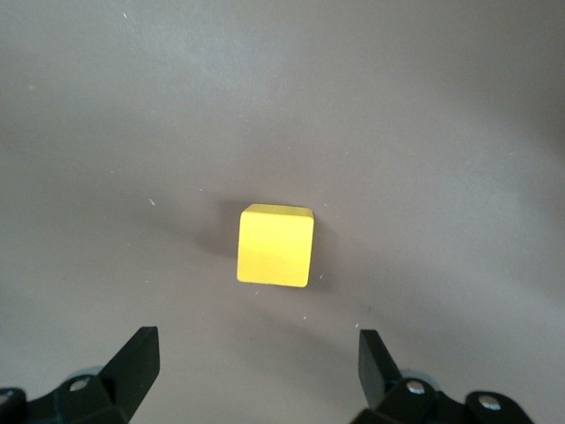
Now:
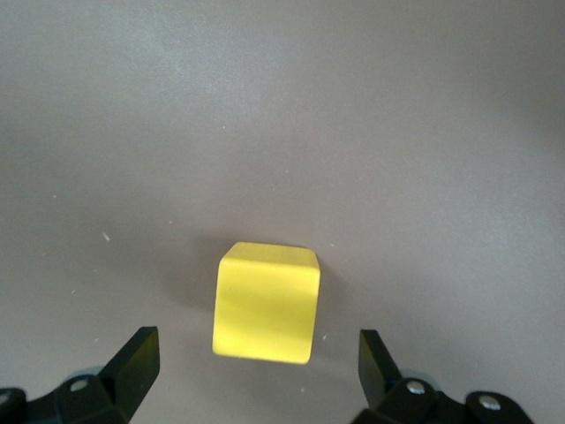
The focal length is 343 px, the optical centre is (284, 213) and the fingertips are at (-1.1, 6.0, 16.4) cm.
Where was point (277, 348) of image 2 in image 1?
[283, 276]
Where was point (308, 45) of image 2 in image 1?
[304, 49]
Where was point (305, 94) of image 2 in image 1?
[303, 88]
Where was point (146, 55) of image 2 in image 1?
[179, 60]
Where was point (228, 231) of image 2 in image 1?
[245, 195]
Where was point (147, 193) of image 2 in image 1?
[182, 167]
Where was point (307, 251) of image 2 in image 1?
[306, 209]
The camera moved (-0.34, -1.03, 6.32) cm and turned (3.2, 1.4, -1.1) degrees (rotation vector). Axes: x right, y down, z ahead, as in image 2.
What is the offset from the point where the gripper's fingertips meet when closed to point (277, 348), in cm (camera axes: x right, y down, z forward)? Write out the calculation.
Same point in image 1: (283, 276)
Lens distortion: small
Without the rotation = (283, 276) rotated by (-3.2, -1.4, 1.1) degrees = (273, 296)
Disparity in y = 296 − 348 = -52 px
Pixels from centre = 296 − 213 = 83 px
Depth = (focal length × move down − pixels from centre × move ahead) ÷ disparity = (343 × (-1.03) − 83 × 6.32) ÷ (-52) = (-353.29 − 524.56) ÷ (-52) = -877.85 ÷ (-52) = 16.9 cm
Right of the camera = (x − centre x) × depth ÷ focal length = (277 − 284) × 16.9 ÷ 343 = -0.3 cm
Down from the camera = (y − centre y) × depth ÷ focal length = (348 − 213) × 16.9 ÷ 343 = 6.7 cm
From the fingertips = (right, down, depth) − fingertips = (-0.3, 6.7, 16.9) − (-1.1, 6.0, 16.4) = (0.8, 0.7, 0.5) cm
If I closed now, would that point be between the fingertips? yes
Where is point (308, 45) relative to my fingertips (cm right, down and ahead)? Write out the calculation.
Same point in image 1: (304, 49)
Lens distortion: small
Without the rotation = (304, 49) rotated by (-3.2, -1.4, 1.1) degrees = (298, 72)
Disparity in y = 72 − 45 = 27 px
Pixels from centre = 72 − 213 = -141 px
Depth = (focal length × move down − pixels from centre × move ahead) ÷ disparity = (343 × (-1.03) − (-141) × 6.32) ÷ 27 = (-353.29 − (-891.12)) ÷ 27 = 537.83 ÷ 27 = 19.9 cm
Right of the camera = (x − centre x) × depth ÷ focal length = (308 − 284) × 19.9 ÷ 343 = 1.4 cm
Down from the camera = (y − centre y) × depth ÷ focal length = (45 − 213) × 19.9 ÷ 343 = -9.7 cm
From the fingertips = (right, down, depth) − fingertips = (1.4, -9.7, 19.9) − (-1.1, 6.0, 16.4) = (2.5, -15.7, 3.5) cm
If I closed now, would that point be between the fingertips? no
